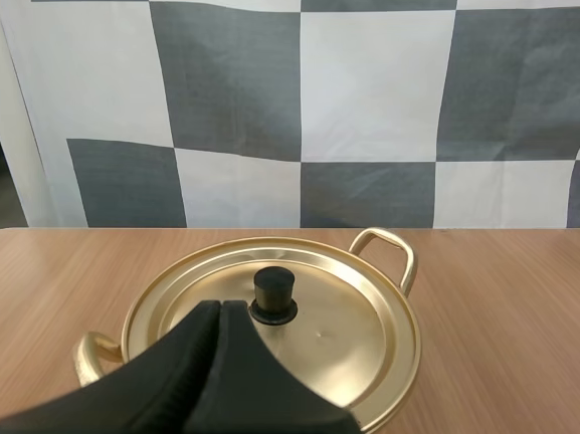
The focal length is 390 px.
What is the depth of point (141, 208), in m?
0.534
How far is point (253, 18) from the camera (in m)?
0.404
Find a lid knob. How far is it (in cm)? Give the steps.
Position in the image: (272, 307)
Edge pixels: (273, 266), (273, 324)
Apparent size = 324 - 266 = 58 px
True size ≈ 3.3 cm
Depth = focal length × true size / apparent size = 390 × 3.3 / 58 = 22.2 cm
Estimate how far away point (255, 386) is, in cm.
6.7
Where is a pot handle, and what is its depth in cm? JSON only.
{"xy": [95, 346], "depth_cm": 19.1}
